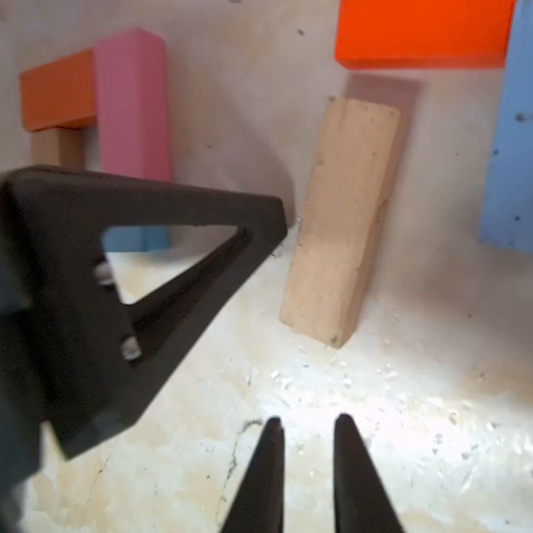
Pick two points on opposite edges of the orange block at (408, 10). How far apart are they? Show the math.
Real size ≈ 4.9 cm
Endpoints: (339, 11), (513, 9)
Size in the image = sqrt((513 - 339)^2 + (11 - 9)^2) = 174 px
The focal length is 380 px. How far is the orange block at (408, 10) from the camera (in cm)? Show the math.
Distance from the camera = focal length * real size / size in the image = 380 * 4.9 / 174 = 10.7 cm
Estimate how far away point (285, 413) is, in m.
0.155
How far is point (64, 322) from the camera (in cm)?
8.9
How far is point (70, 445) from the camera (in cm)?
9.6
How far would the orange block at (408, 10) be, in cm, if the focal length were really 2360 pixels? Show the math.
Distance from the camera = focal length * real size / size in the image = 2360 * 4.9 / 174 = 66.5 cm
